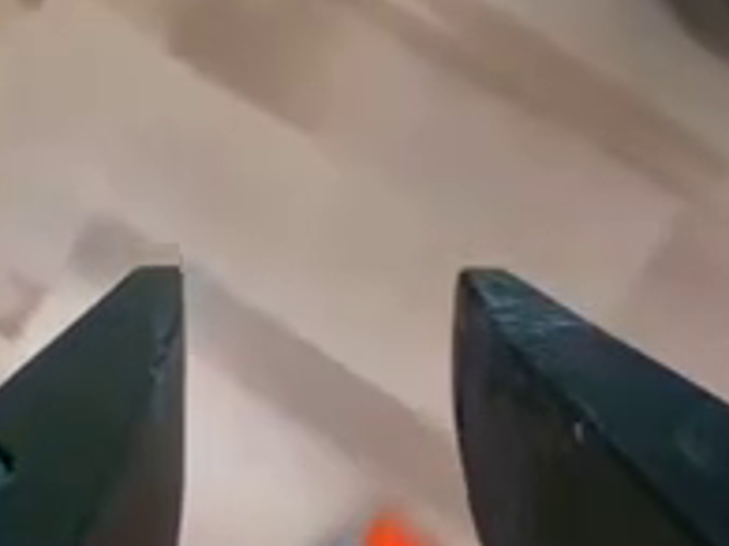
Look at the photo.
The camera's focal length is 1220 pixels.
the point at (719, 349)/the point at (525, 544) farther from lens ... point at (719, 349)
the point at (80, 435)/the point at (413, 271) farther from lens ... point at (413, 271)
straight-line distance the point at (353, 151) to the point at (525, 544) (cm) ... 24
